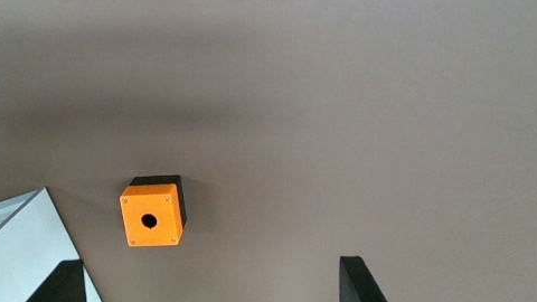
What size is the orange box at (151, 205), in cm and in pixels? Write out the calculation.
Physical size: about 9.5 cm
Opposite edges: (151, 177), (153, 245)
Apparent size = sqrt((153 - 151)^2 + (245 - 177)^2) = 68 px
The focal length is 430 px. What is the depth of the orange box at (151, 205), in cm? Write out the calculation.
Distance from the camera = focal length * physical size / apparent size = 430 * 9.5 / 68 = 60.1 cm
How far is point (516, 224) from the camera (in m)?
0.615
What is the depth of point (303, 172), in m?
0.618
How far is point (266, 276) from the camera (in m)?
0.670
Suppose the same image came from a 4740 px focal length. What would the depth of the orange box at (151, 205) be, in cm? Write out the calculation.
Distance from the camera = focal length * physical size / apparent size = 4740 * 9.5 / 68 = 662.2 cm
